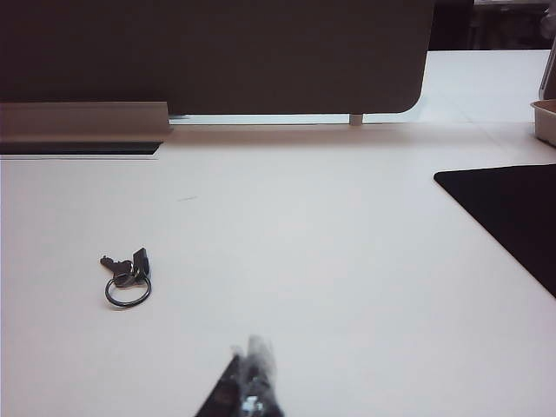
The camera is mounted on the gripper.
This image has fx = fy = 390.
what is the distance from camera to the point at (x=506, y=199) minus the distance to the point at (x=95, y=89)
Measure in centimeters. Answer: About -22.2 cm.
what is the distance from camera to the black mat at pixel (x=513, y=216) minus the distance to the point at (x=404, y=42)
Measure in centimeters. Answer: About -19.7 cm.
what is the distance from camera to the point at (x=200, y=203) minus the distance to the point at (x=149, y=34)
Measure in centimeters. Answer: About -15.8 cm.
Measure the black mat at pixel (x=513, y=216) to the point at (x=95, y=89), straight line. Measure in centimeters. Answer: About 65.5 cm.
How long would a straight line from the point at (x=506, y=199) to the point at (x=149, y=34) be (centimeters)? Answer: About 56.0 cm.
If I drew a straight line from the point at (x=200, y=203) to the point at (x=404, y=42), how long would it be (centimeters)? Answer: About 41.2 cm.
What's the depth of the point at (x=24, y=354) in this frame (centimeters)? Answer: About 27.9 cm.
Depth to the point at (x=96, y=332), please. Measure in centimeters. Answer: About 29.6 cm.
